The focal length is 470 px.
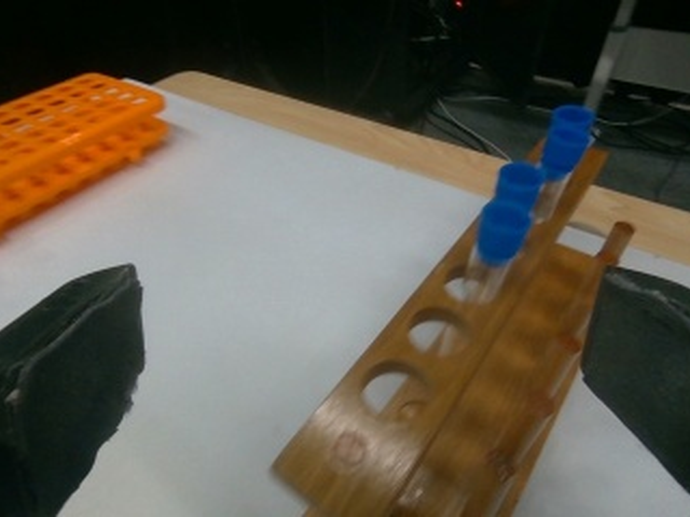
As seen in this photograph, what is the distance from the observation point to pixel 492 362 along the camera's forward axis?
0.249m

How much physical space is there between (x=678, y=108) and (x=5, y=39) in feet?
6.836

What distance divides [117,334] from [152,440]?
184mm

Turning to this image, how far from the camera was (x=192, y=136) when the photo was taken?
1.517 ft

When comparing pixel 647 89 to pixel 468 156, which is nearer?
pixel 468 156

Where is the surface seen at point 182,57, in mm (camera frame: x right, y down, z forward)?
(-502, -620, 1404)

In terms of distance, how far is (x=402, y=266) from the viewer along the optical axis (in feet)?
1.058

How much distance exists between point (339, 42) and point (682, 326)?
5.103ft

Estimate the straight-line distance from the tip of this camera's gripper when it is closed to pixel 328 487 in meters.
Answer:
0.063

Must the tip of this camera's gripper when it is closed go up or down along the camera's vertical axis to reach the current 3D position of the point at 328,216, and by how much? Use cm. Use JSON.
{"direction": "up", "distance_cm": 3.9}

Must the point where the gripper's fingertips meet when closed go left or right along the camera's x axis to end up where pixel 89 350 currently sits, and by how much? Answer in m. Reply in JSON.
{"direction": "left", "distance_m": 0.039}

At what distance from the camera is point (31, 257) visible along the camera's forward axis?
13.09 inches

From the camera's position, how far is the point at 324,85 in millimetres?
1542

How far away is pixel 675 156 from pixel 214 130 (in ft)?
5.411

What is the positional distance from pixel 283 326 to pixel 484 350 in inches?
5.66

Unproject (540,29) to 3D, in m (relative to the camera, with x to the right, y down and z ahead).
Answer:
(0.581, -0.688, 1.435)

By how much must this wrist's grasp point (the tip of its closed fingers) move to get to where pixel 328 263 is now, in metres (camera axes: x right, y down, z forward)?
(-0.013, -0.003, 0.213)

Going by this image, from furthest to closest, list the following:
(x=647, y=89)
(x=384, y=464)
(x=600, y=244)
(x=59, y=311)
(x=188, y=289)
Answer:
1. (x=647, y=89)
2. (x=600, y=244)
3. (x=188, y=289)
4. (x=384, y=464)
5. (x=59, y=311)

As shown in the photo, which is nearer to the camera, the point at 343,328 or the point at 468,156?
the point at 343,328

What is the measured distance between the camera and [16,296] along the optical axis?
30.3cm

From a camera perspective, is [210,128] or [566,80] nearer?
[210,128]

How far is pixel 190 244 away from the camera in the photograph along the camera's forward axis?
0.341 m

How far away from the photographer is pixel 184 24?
4.481 feet

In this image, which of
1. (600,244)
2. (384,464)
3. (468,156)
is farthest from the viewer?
(468,156)

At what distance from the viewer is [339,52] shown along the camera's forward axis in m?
1.482

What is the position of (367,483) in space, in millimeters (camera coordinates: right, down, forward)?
(6, 64, 134)

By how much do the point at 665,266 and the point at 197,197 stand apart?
1.132ft
